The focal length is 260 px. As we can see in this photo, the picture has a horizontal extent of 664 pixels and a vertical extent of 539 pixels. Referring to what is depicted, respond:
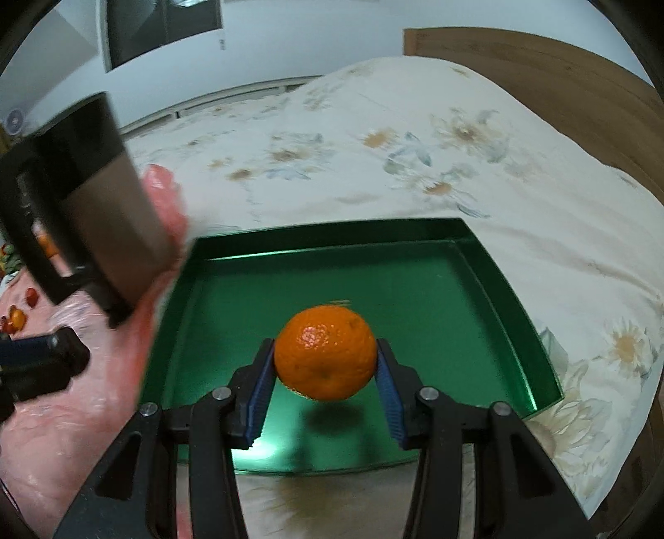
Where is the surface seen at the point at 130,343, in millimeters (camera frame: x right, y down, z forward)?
(-191, 64, 191)

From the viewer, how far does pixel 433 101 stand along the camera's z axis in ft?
1.494

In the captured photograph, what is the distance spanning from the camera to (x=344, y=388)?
0.099 meters

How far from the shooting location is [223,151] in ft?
1.693

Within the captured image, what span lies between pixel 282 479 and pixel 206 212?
0.335 metres

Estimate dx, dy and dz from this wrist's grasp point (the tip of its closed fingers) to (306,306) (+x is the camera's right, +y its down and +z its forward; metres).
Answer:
(-0.017, -0.012, 0.091)

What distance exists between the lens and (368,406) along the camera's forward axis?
157 mm

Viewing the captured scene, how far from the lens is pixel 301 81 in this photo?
4.783 feet

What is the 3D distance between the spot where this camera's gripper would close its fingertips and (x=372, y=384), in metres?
0.064

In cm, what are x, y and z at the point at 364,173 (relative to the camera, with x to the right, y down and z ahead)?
(6.4, -16.8, 38.3)

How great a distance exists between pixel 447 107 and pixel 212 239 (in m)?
0.561

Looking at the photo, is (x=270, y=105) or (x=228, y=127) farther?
(x=270, y=105)

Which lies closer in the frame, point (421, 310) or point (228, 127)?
point (421, 310)

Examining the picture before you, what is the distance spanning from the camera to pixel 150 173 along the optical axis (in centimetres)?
31.1

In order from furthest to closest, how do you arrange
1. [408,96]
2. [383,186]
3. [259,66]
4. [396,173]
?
[259,66], [408,96], [396,173], [383,186]

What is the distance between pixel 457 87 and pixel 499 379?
2.210 ft

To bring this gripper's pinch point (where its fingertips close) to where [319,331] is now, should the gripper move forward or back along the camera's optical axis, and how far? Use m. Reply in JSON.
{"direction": "back", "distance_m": 0.028}

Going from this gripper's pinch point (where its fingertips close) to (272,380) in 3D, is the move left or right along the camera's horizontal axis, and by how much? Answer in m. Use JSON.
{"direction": "left", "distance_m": 0.023}

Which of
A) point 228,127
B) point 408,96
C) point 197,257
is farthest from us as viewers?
point 228,127

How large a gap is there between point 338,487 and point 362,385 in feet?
0.279

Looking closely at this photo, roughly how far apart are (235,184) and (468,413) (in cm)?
41.6

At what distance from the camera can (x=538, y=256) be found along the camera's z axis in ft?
0.758

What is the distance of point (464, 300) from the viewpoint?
21.6cm

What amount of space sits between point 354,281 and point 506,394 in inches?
6.75

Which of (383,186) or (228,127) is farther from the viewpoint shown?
(228,127)

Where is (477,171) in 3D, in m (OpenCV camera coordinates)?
(0.267, -0.186, 0.359)

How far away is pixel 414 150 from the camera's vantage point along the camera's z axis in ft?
1.360
